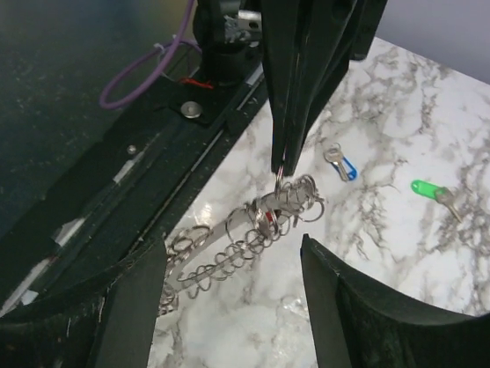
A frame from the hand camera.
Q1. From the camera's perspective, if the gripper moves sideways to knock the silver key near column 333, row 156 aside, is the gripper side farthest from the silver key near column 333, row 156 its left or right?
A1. left

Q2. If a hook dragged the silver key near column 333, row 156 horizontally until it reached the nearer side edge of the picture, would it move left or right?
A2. right

